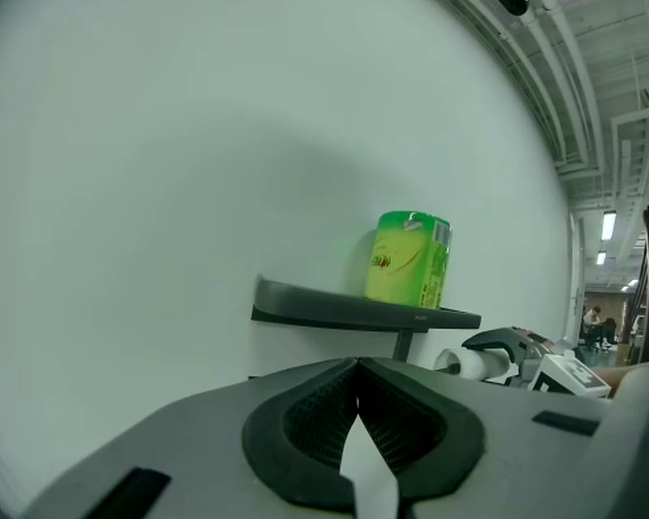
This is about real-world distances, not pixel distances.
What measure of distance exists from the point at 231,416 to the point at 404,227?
209mm

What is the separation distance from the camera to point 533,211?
0.505 metres

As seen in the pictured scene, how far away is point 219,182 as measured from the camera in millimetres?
204

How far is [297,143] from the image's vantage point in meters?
0.229

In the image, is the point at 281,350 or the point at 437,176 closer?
the point at 281,350

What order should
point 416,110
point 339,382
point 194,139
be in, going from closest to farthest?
point 339,382 < point 194,139 < point 416,110

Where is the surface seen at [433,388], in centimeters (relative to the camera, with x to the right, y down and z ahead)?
(4.1, 5.2, 6.3)

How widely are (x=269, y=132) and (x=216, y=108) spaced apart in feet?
0.239

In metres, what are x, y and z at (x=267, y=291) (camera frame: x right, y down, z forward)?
(-0.040, 0.022, 0.136)

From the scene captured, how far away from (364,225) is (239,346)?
21.5cm

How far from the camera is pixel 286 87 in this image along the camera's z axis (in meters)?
0.222

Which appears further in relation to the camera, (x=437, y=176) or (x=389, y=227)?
(x=437, y=176)

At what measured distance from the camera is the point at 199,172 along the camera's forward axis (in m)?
0.196

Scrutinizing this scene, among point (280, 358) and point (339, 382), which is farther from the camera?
point (280, 358)

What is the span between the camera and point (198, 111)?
0.624 feet

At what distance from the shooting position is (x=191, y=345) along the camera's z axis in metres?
0.196

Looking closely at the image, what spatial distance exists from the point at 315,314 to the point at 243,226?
13.2 centimetres

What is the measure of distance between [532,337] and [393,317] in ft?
0.652

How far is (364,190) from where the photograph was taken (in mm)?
259

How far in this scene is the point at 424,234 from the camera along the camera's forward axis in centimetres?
19.2

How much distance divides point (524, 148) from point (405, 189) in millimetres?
796

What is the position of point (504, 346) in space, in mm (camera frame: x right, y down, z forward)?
(236, 119, 188)

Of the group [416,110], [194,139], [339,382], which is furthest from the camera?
[416,110]
